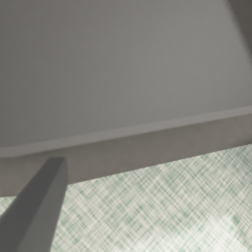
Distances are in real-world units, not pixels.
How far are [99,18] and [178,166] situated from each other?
12.0 cm

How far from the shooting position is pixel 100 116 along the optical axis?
0.675ft

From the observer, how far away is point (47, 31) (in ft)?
0.711

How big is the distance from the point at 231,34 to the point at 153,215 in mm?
163

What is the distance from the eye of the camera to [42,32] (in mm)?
215

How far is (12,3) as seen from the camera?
0.217 meters

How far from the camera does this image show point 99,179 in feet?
0.638

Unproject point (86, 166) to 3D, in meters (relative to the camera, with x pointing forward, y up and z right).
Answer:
(0.150, -0.019, -0.019)

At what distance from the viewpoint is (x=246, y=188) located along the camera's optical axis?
0.221 metres

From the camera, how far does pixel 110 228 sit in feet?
0.610

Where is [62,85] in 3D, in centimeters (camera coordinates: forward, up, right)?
(20.6, 2.6, -4.1)

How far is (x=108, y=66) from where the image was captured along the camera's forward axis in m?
0.220

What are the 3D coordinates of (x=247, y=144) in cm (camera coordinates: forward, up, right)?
(23.0, -1.3, 8.7)

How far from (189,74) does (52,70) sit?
0.326ft

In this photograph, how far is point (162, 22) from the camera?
248mm

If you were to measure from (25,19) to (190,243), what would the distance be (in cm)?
18.0

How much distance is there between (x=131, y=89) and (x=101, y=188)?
7.0 cm
